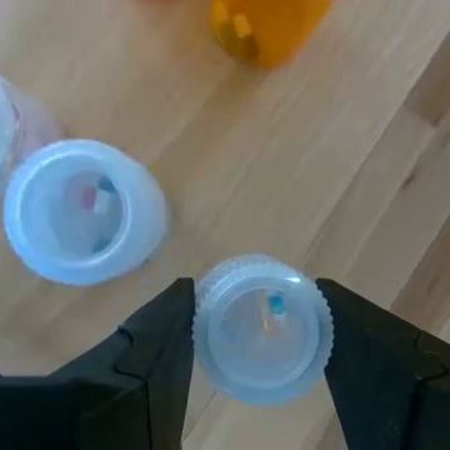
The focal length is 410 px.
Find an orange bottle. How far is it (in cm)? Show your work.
Pixel: (263, 26)
Edge pixels: (215, 33), (310, 33)
Apparent size = 310 − 215 = 95 px
Physical size ≈ 3.5 cm
Distance from the camera = focal length × physical size ÷ apparent size = 410 × 3.5 ÷ 95 = 15.1 cm
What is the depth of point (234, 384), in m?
0.093
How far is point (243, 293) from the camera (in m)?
0.094
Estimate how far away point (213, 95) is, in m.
0.150
